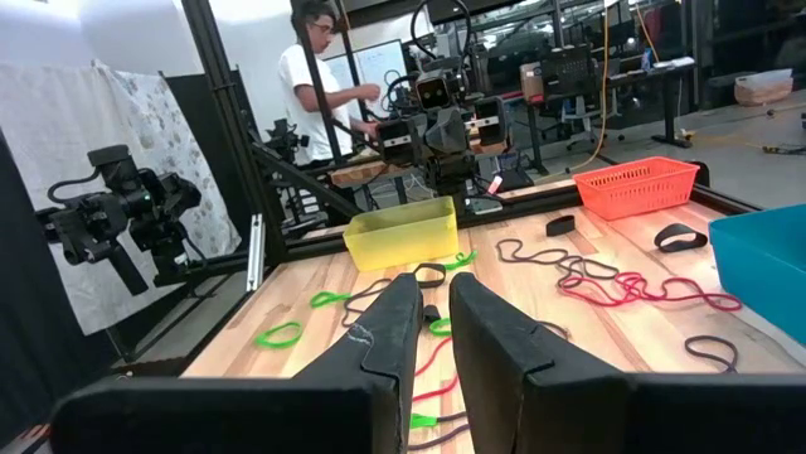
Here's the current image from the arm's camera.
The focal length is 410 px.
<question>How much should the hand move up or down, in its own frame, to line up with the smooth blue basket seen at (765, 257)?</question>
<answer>down: 86 millimeters</answer>
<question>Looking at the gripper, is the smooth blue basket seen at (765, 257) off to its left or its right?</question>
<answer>right</answer>
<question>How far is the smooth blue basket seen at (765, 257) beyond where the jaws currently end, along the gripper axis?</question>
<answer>203 millimeters</answer>
